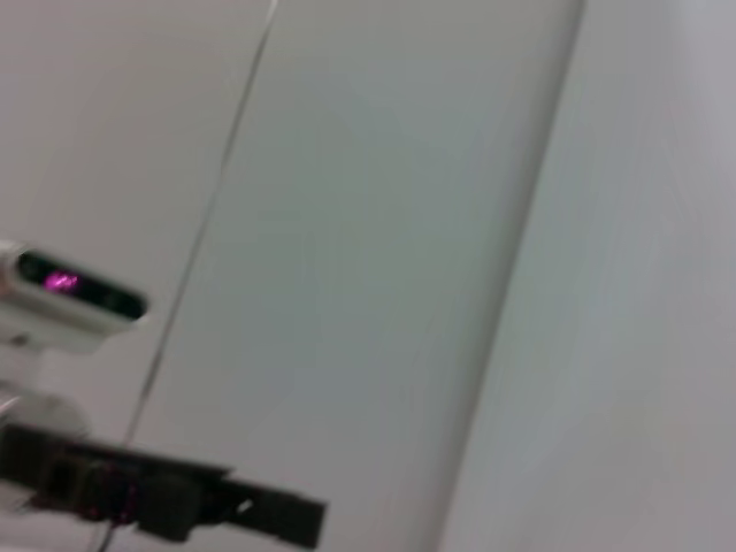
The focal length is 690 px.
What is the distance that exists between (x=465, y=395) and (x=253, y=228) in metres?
0.328

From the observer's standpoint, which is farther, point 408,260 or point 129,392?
point 408,260

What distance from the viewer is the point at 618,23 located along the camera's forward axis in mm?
800

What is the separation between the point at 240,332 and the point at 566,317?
13.73 inches

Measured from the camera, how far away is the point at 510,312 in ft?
2.730

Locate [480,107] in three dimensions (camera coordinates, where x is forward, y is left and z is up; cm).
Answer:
(84.1, -12.6, 20.8)

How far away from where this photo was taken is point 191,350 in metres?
0.706

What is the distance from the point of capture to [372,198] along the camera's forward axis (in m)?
0.792

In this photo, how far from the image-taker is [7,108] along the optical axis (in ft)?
2.091

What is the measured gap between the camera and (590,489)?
67.1 cm

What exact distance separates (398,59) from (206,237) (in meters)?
0.300

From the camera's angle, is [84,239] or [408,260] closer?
[84,239]

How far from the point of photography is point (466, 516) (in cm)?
79.7

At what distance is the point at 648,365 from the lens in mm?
661

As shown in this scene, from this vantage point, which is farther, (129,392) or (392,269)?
(392,269)

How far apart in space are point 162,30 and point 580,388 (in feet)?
1.800

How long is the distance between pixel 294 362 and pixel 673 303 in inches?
15.14

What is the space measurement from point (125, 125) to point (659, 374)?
55.8cm

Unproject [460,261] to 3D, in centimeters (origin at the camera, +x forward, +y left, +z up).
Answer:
(84.5, -10.3, 2.2)

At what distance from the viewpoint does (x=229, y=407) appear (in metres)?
0.723

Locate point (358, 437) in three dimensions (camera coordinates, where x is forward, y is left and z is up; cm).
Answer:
(78.9, 2.0, -17.9)
